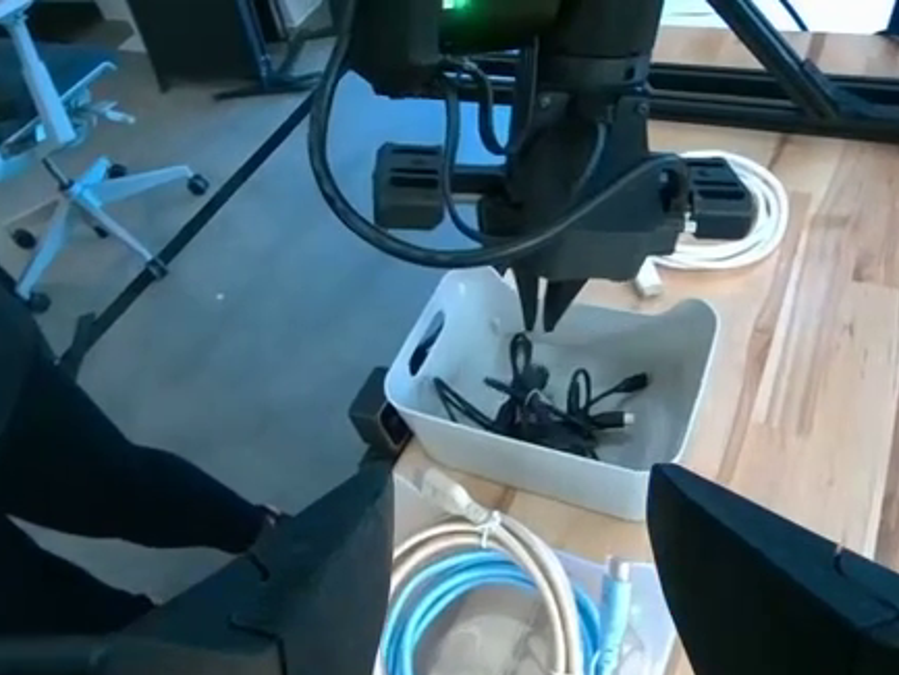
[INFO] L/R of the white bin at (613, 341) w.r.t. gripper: Right.
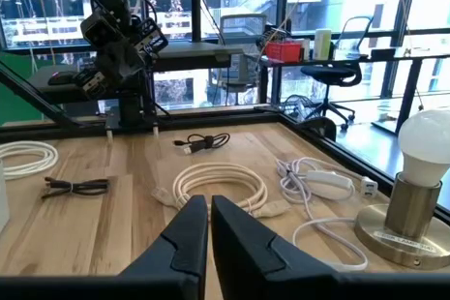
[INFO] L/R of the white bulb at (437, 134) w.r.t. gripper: Right.
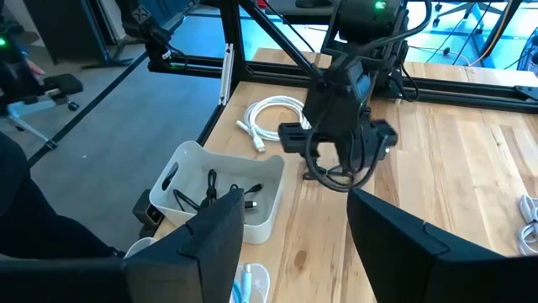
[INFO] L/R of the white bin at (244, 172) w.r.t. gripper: Left.
